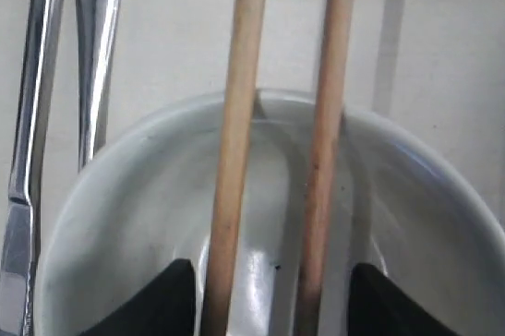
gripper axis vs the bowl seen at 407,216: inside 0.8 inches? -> No.
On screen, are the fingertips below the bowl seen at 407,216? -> Yes.
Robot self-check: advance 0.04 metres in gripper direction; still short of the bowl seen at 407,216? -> No.
